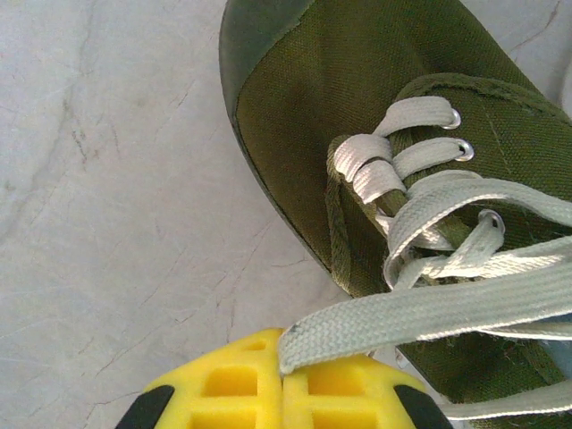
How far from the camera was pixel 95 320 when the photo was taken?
0.638 ft

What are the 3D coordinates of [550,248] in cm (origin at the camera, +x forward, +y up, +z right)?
(7.6, -0.7, 5.9)

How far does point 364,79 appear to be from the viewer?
0.121m

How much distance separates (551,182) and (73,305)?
227mm

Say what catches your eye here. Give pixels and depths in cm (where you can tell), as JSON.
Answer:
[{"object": "pale lace", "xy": [420, 308]}, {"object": "pale table", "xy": [107, 179], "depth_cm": 19.9}]

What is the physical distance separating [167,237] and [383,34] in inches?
5.44

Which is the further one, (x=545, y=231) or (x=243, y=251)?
(x=243, y=251)

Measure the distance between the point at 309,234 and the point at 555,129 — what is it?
8.3 centimetres

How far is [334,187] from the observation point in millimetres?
129

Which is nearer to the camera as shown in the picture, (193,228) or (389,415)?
(389,415)

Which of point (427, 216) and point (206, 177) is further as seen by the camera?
point (206, 177)

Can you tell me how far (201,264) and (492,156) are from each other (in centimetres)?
13.6

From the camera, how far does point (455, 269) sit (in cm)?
8.2

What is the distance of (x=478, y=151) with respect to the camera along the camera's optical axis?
0.100m

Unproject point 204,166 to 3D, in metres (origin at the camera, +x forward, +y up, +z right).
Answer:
(0.184, 0.026, -0.040)

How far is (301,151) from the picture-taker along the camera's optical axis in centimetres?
13.5

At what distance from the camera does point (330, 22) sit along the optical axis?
0.130 m

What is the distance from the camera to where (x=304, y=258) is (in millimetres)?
168
